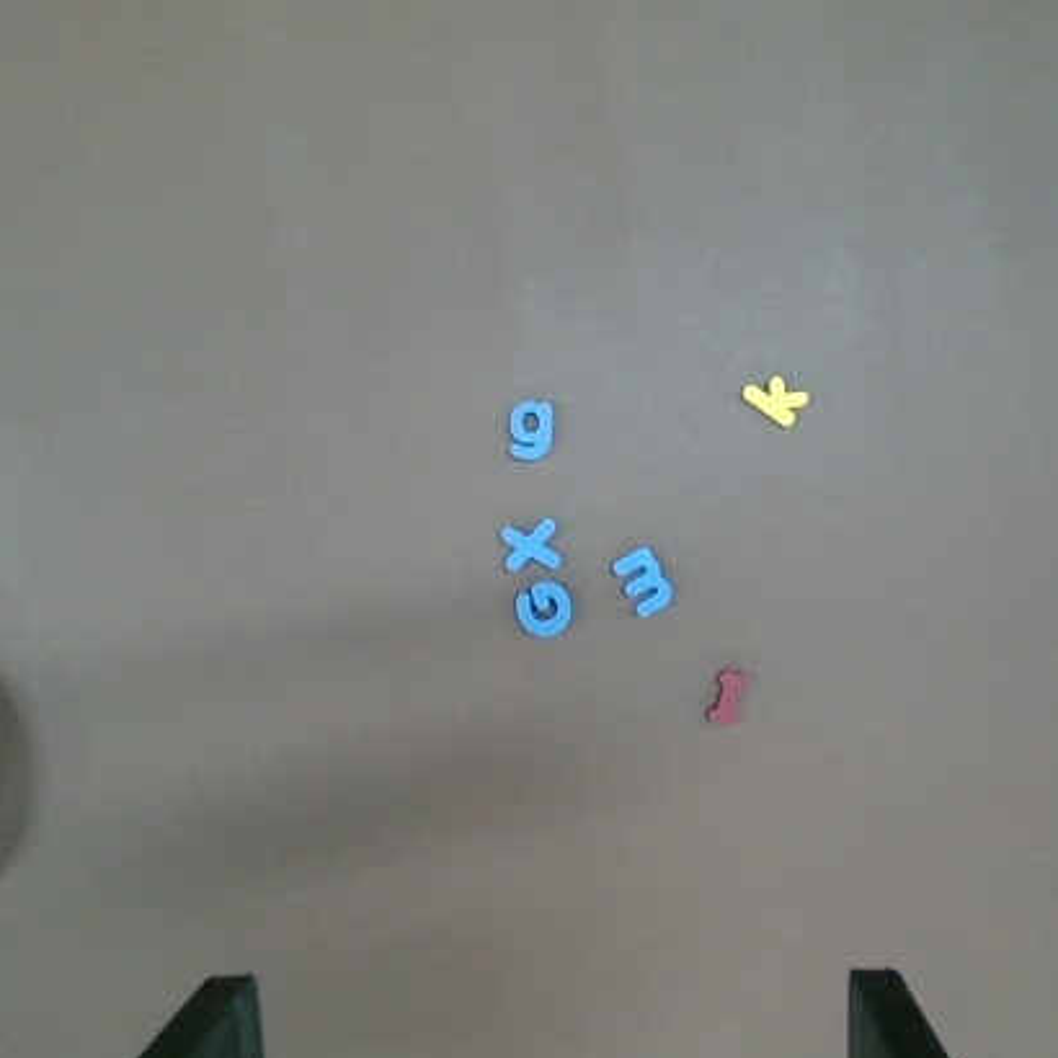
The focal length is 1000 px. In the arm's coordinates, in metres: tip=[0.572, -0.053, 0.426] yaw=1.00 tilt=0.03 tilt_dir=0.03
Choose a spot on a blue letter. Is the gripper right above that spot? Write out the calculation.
Blue letter: at (532, 439)
Going straight down, the gripper lands at: (584, 623)
Error right in the picture ≈ -0.027 m
Error up in the picture ≈ 0.106 m
Picture right, in the arm's axes = (cos(yaw), sin(yaw)) = (cos(1.00), sin(1.00)) = (0.540, 0.841)
Picture up, in the arm's axes = (-sin(yaw), cos(yaw)) = (-0.841, 0.540)
Move = error right × picture right + error up × picture up = -0.027 × (0.540, 0.841) + 0.106 × (-0.841, 0.540) = (-0.104, 0.035) m
Goal = tip + move = (0.572, -0.053) + (-0.104, 0.035) = (0.468, -0.018) m
Distance to move = √((-0.104)² + 0.035²) = 0.110 m
Lined up (within 0.02 m)? 0.110 ≥ 0.02, so no
